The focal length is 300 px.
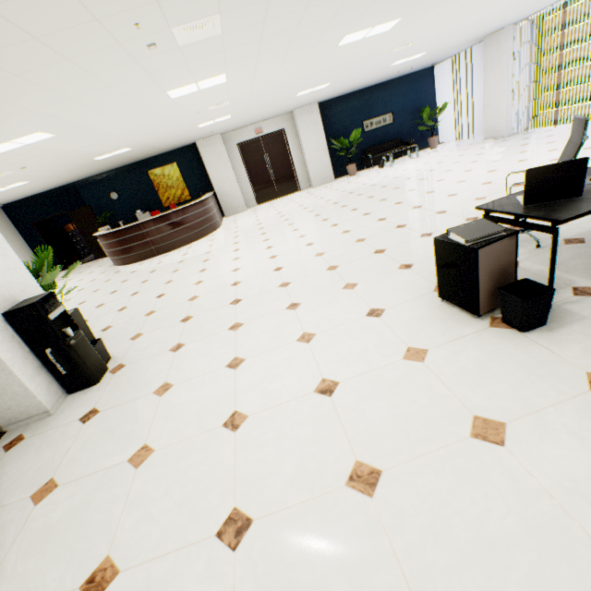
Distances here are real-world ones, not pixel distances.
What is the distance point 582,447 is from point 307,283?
3.08m

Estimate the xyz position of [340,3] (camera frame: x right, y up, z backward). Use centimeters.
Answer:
(53, 346, -350)

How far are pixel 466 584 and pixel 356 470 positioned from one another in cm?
63

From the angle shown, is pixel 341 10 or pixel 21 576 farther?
pixel 341 10

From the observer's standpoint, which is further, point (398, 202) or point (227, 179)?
point (227, 179)

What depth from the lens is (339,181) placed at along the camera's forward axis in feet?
40.2

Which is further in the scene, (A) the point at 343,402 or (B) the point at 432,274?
(B) the point at 432,274

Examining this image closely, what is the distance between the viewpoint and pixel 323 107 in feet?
39.5

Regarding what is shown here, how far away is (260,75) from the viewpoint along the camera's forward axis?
539 cm

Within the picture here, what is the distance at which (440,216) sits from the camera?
497 centimetres

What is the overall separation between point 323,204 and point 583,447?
8188mm

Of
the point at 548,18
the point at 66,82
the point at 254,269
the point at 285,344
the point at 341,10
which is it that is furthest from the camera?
the point at 548,18

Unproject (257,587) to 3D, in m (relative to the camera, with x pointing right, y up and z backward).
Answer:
(-0.17, -1.33, -1.35)

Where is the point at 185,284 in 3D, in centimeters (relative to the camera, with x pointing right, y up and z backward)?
(-215, 21, -577)

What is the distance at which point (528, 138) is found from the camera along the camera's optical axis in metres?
8.71

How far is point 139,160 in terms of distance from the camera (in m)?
11.5

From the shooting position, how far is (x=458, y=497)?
1.43 m

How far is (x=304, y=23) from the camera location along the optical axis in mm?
3744

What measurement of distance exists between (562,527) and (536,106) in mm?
12846

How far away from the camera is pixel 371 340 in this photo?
8.70 ft

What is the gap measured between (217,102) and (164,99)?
1.77m

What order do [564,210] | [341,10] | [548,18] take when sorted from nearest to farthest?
1. [564,210]
2. [341,10]
3. [548,18]

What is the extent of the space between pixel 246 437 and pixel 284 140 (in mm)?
12681
